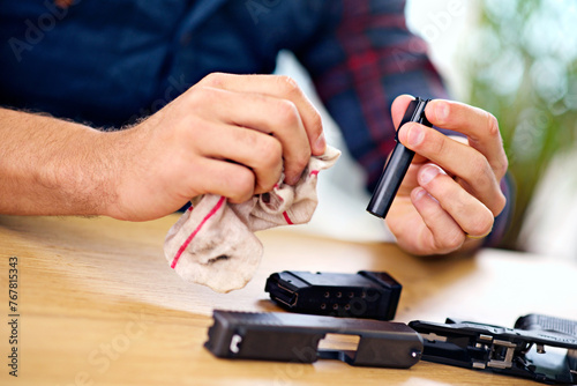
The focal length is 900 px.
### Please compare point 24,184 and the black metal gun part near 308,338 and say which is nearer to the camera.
black metal gun part near 308,338

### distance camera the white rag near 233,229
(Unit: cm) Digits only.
64.1

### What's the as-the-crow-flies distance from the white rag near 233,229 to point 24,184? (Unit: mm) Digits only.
210

